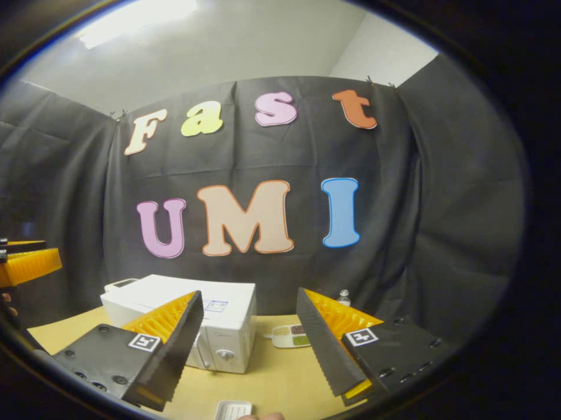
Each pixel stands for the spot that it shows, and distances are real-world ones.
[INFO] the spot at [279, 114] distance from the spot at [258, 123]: 111 millimetres
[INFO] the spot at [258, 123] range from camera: 729 millimetres
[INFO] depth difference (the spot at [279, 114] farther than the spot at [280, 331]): 174 millimetres
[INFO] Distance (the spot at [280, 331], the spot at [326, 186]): 656 millimetres
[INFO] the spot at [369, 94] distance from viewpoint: 729 millimetres
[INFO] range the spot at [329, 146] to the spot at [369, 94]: 503 millimetres
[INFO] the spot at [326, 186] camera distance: 712 millimetres
